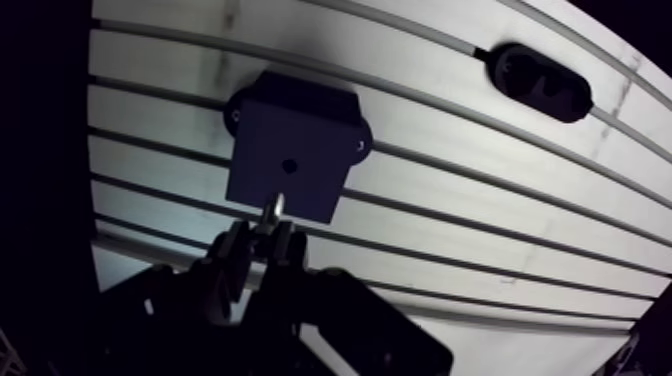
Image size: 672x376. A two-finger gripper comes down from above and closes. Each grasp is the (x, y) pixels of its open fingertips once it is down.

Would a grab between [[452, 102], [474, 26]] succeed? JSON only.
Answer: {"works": false, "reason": "misses"}

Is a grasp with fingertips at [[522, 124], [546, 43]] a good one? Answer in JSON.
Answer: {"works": true}

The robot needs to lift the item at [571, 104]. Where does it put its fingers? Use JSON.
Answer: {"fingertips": [[513, 124], [560, 43]]}

